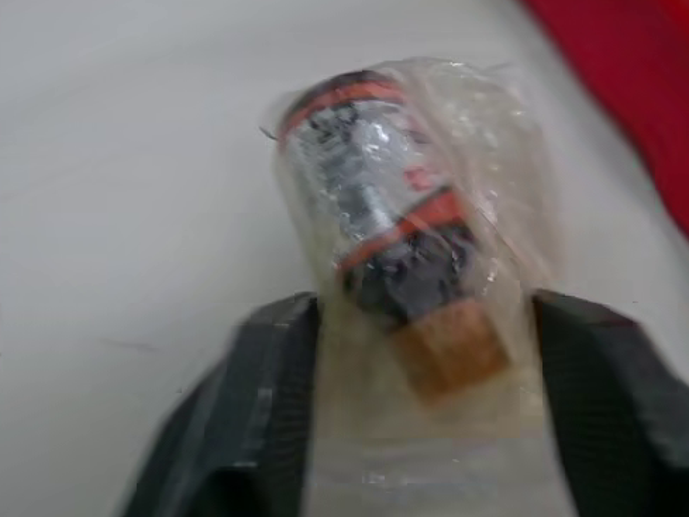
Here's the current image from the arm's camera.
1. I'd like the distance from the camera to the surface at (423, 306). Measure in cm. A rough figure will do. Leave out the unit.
9
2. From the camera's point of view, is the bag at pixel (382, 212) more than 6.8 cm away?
Yes.
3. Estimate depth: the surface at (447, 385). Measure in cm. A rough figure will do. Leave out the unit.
9
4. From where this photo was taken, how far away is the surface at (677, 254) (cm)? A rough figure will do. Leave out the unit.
11
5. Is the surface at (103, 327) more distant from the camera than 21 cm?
No.
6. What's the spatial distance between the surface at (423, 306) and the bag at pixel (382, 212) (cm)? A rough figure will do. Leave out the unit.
2
